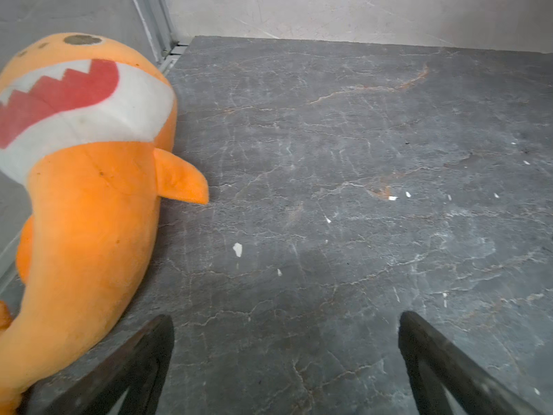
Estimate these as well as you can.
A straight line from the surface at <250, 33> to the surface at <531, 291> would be 43 cm long.
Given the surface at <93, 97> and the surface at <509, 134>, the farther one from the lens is the surface at <509, 134>.
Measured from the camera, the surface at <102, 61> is 15 cm away.
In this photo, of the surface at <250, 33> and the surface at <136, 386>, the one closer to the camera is the surface at <136, 386>.
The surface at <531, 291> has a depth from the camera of 15 cm.
